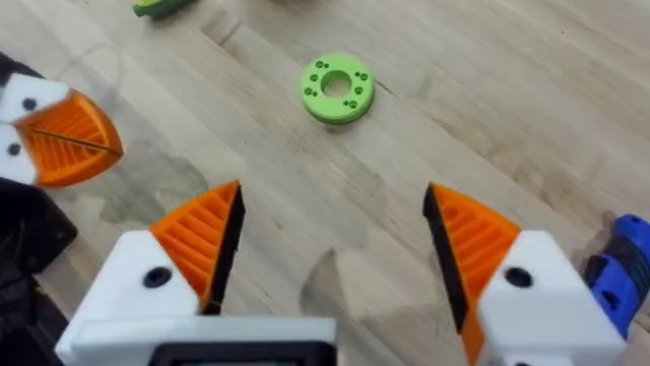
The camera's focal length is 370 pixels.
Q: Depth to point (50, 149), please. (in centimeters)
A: 28.7 centimeters from the camera.
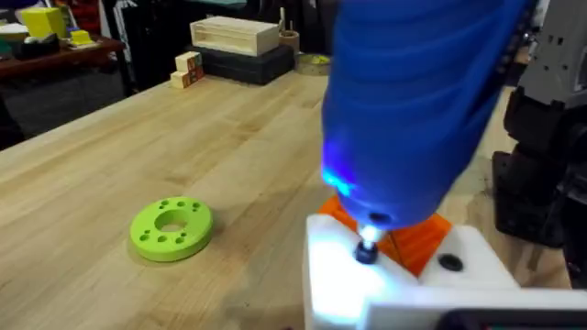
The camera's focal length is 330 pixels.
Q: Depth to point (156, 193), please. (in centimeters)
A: 44.3 centimeters from the camera.
